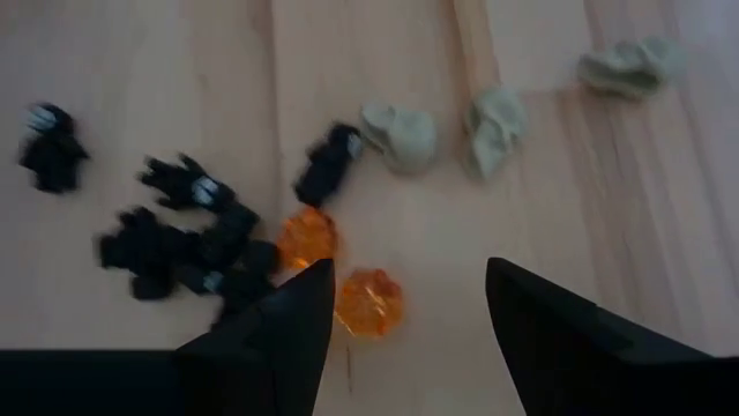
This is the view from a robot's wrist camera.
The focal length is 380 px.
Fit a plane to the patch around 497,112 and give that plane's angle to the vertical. 86 degrees
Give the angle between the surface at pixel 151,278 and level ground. 14 degrees
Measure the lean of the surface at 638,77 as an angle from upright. 19 degrees
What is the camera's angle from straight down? 14 degrees
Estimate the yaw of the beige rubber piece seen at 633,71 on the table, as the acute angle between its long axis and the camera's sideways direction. 3 degrees
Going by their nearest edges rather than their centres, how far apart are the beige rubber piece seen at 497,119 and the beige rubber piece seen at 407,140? 0.5 in
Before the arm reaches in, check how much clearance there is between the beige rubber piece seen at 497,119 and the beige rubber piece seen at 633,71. 1.3 in
